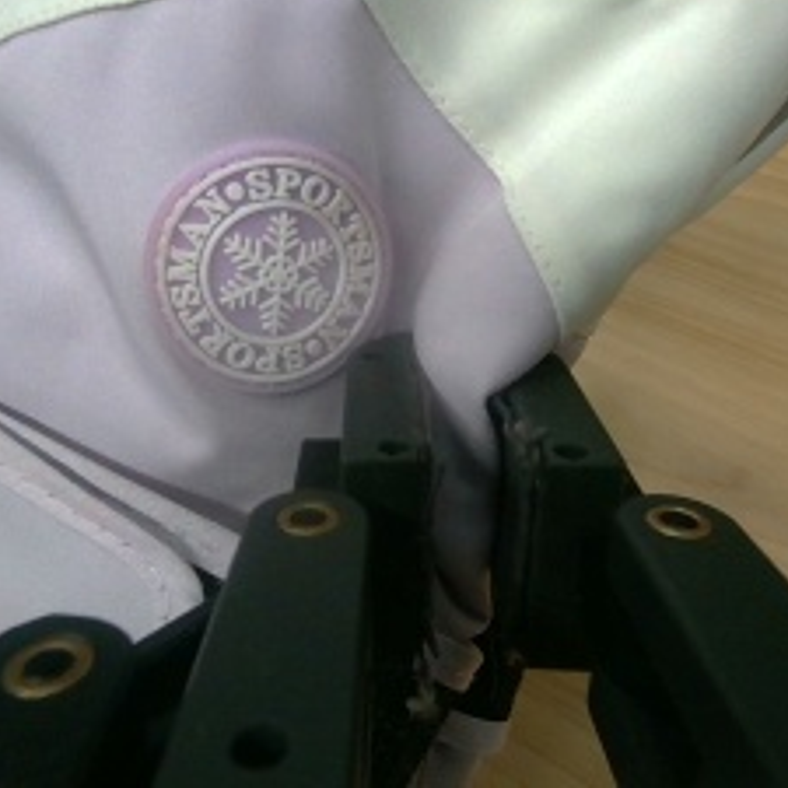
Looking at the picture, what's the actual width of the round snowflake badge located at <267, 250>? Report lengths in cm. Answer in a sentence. Measured across, the round snowflake badge located at <267, 250> comes to 3 cm.
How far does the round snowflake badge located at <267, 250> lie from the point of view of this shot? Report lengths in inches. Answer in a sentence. From where the picture was taken, the round snowflake badge located at <267, 250> is about 4 in away.
